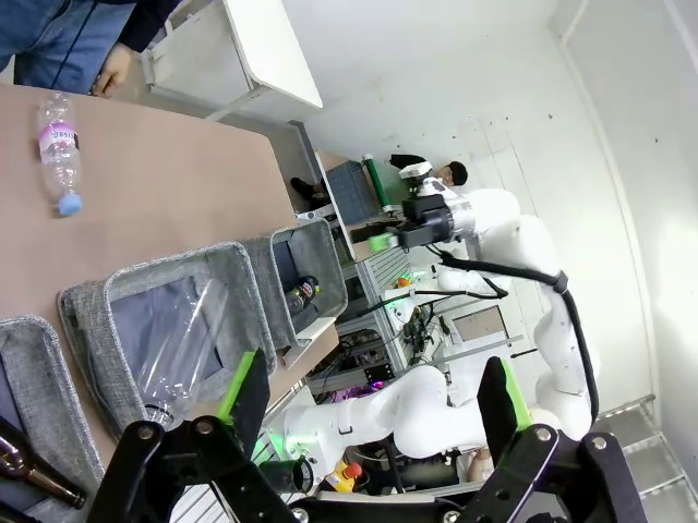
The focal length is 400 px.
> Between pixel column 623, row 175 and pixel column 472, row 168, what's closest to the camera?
Pixel column 623, row 175
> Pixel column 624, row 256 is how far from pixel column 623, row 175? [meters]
Roughly 0.69 m
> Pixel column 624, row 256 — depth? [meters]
Roughly 2.79 m
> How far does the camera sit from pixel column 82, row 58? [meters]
Roughly 0.50 m
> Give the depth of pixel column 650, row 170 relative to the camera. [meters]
Roughly 2.12 m
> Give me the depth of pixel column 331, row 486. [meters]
Roughly 0.97 m
